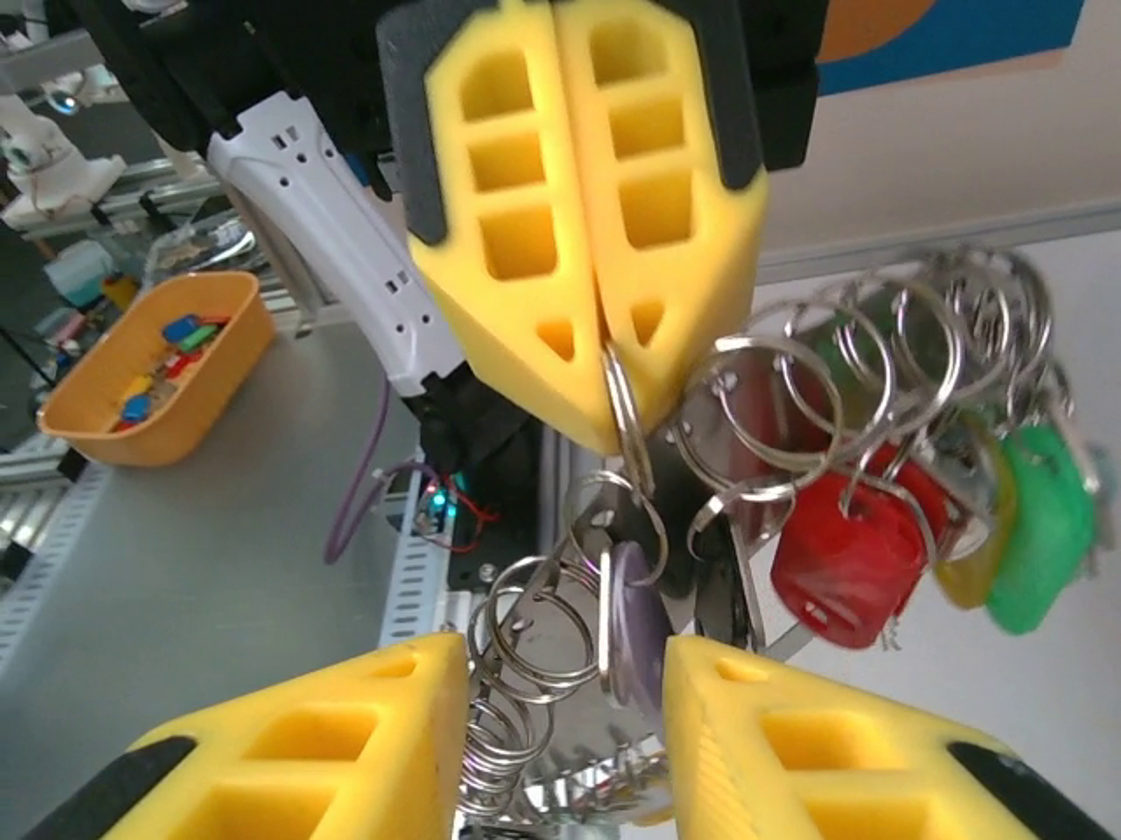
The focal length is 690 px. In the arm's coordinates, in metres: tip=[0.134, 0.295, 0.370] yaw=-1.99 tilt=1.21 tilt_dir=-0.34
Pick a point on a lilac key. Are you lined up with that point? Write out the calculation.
Lilac key: at (634, 616)
Spot straight below the gripper: below the picture
Error right in the picture ≈ 0.009 m
Error up in the picture ≈ 0.009 m
Picture right, in the arm's axes = (cos(yaw), sin(yaw)) = (cos(-1.99), sin(-1.99)) = (-0.407, -0.913)
Picture up, in the arm's axes = (-sin(yaw), cos(yaw)) = (0.913, -0.407)
Move = error right × picture right + error up × picture up = 0.009 × (-0.407, -0.913) + 0.009 × (0.913, -0.407) = (0.005, -0.012) m
Goal = tip + move = (0.134, 0.295) + (0.005, -0.012) = (0.139, 0.283) m
Distance to move = √(0.005² + (-0.012)²) = 0.013 m
Lined up (within 0.02 m)? 0.013 < 0.02, so yes
